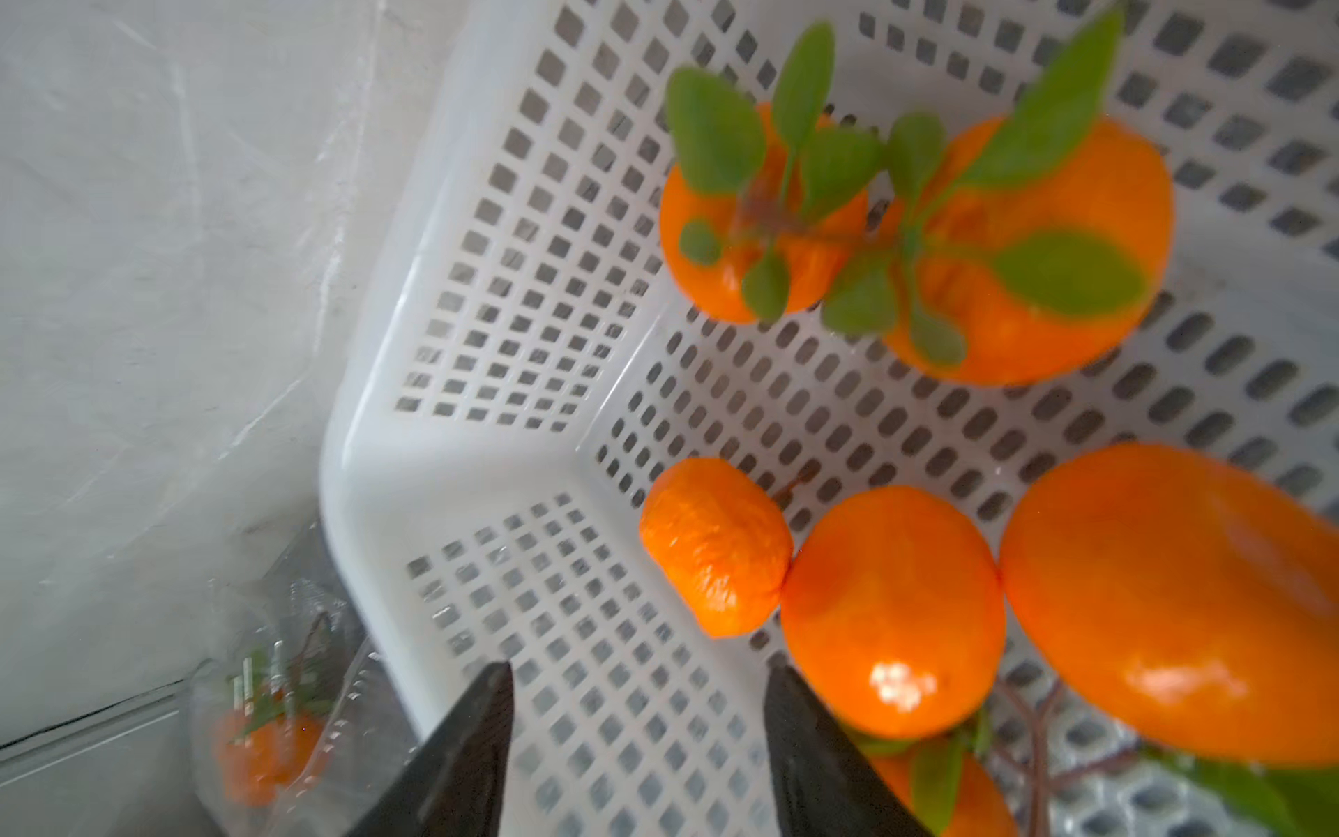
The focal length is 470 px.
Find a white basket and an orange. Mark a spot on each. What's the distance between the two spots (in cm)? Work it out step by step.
White basket: pixel (541, 373), depth ≈ 20.2 cm
Orange: pixel (890, 597), depth ≈ 11.4 cm
Gap across the image ≈ 12.0 cm
Depth gap = 20.2 − 11.4 = 8.8 cm
Total distance = √(gap across the image² + depth gap²) = √(12.0² + 8.8²) = 14.9 cm
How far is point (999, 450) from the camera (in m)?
0.150
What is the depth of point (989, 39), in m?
0.121
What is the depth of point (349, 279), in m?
0.219
